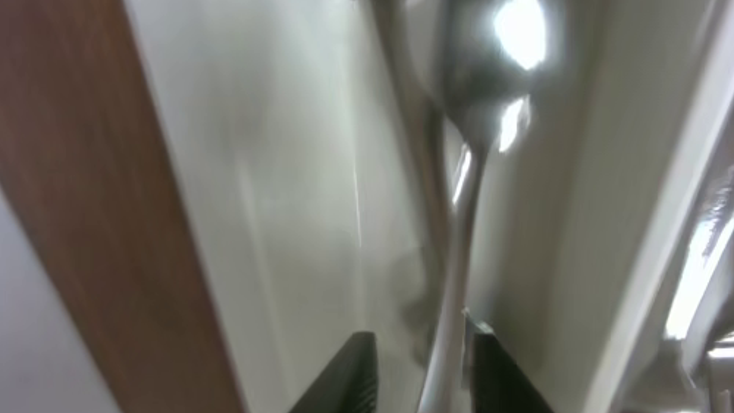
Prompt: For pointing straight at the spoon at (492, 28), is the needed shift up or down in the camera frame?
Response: Up

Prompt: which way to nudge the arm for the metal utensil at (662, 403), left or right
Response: Right

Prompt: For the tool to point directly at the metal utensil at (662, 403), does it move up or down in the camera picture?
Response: Down

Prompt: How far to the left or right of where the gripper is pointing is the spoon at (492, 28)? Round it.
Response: 2 cm to the right

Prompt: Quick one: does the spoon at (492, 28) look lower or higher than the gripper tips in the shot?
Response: Higher

